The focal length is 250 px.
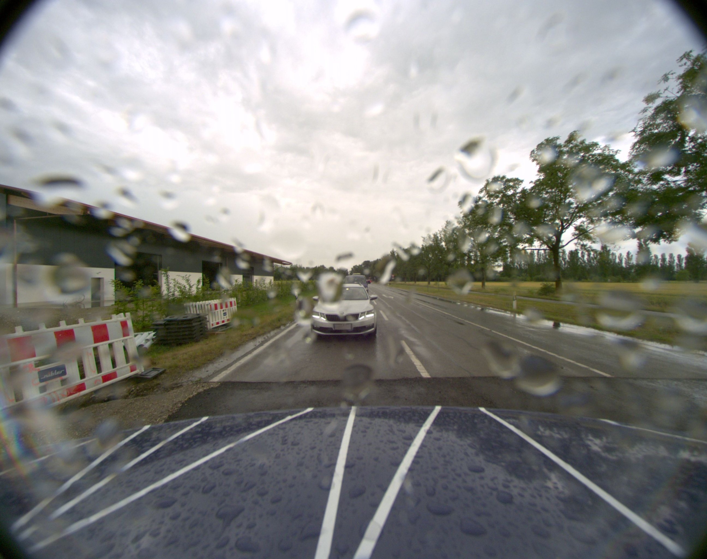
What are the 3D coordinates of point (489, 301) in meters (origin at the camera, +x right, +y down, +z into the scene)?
(10.94, 1.56, 20.16)

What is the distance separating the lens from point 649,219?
35.1 ft

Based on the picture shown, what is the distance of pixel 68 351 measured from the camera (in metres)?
3.17

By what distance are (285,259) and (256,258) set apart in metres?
8.22

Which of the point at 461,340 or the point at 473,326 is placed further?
the point at 473,326

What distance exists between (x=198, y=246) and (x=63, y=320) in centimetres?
3121

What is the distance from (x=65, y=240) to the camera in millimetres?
20169

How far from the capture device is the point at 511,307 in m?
16.0

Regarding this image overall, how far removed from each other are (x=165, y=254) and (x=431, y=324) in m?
34.4

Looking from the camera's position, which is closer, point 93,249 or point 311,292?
point 93,249

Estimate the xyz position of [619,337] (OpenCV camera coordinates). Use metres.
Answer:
(8.01, 1.67, 7.52)

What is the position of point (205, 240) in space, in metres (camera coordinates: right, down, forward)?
(-18.55, -5.18, 30.76)

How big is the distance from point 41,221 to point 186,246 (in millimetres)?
16154

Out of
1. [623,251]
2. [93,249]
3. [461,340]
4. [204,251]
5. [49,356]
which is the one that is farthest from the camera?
[204,251]

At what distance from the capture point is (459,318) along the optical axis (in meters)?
11.0

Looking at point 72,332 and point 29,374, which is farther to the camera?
point 72,332

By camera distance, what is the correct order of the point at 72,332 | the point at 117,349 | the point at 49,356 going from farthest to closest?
the point at 72,332
the point at 117,349
the point at 49,356

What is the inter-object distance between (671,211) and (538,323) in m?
6.68

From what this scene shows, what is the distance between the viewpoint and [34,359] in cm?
285

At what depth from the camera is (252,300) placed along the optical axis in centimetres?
1760

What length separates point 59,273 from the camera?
19.8 meters

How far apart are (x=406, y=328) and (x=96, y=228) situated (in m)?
29.6

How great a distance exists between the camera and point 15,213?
1719 cm
